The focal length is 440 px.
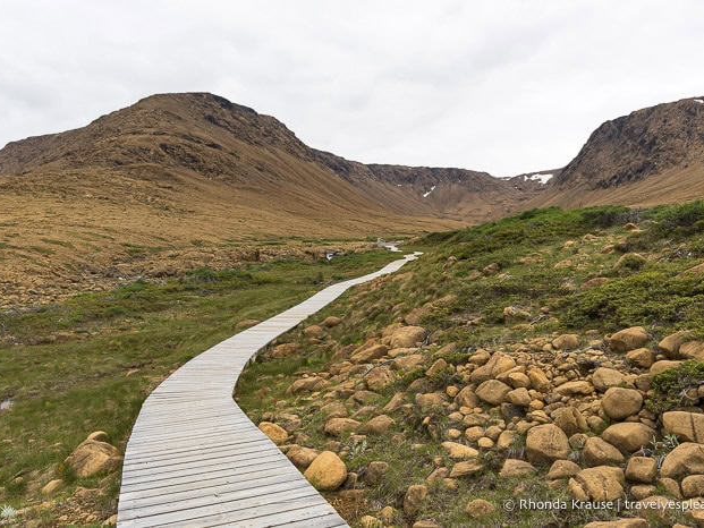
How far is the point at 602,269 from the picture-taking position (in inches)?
410

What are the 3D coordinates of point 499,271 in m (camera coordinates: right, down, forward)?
(4.46, 0.23, 13.22)

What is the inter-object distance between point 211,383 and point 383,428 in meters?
5.37

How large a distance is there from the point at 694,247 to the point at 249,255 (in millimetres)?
37315

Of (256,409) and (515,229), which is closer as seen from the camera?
(256,409)

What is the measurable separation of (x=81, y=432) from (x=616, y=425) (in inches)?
398

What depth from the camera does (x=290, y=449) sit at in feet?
22.1

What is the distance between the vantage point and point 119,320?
66.2ft

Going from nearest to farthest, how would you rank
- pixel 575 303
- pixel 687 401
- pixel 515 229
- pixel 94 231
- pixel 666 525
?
pixel 666 525 < pixel 687 401 < pixel 575 303 < pixel 515 229 < pixel 94 231

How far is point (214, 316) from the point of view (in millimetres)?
20754

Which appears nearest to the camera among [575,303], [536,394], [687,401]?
[687,401]

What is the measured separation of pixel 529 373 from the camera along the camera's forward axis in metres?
6.43

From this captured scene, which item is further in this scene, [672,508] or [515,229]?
[515,229]

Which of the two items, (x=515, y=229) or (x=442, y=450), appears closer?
(x=442, y=450)

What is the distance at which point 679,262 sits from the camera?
9.37 m

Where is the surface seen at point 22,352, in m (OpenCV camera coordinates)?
(-11.26, 3.05, 15.44)

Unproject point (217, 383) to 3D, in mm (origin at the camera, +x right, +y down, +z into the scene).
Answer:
(-3165, 2816, 10493)

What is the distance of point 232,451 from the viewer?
6.67 m

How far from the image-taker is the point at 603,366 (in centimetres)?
615

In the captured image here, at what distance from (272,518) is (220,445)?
2304 millimetres

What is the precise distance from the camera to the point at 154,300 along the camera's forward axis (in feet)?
78.4

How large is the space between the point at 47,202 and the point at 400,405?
65.7 meters

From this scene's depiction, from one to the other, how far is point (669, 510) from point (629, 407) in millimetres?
1516
